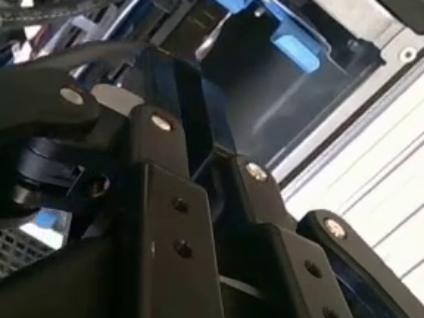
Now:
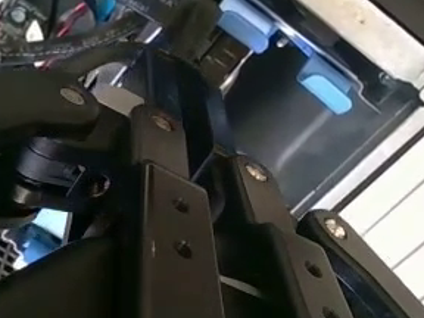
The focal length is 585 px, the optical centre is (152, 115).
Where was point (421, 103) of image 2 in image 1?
[382, 62]
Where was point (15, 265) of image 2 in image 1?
hidden
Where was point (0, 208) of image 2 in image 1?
on the gripper
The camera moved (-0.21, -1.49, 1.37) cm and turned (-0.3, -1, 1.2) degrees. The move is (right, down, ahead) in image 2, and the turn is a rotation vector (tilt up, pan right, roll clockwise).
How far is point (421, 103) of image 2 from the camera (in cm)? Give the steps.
Match in image 1: (382, 62)
Lens distortion: small
Without the rotation = (382, 62) rotated by (0.3, 1, -1.2) degrees = (393, 54)
Shift in y = 54 - 103 = -49 px
Pixels from centre = 54 - 115 = -61 px
Depth = (focal length * move down - pixels from centre * move ahead) / shift = (585 * (-1.49) - (-61) * 1.37) / (-49) = (-871.65 - (-83.57)) / (-49) = -788.08 / (-49) = 16.1 cm
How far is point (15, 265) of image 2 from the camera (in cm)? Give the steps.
Match in image 1: hidden, so can't triangulate
Depth ≈ 27.5 cm
